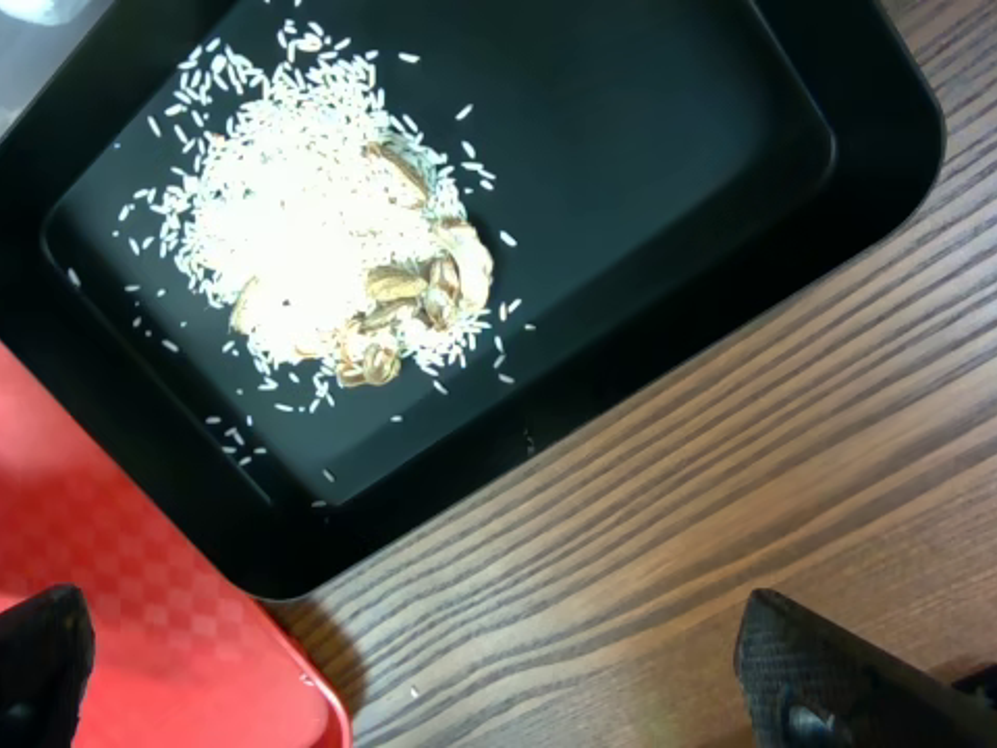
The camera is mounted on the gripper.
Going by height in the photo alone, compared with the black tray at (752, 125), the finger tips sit lower.
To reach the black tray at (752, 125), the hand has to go right.
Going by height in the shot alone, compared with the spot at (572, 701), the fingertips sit higher.
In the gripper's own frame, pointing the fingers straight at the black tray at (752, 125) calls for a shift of 107 millimetres to the right and 54 millimetres up.
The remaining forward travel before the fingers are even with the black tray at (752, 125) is 155 millimetres.
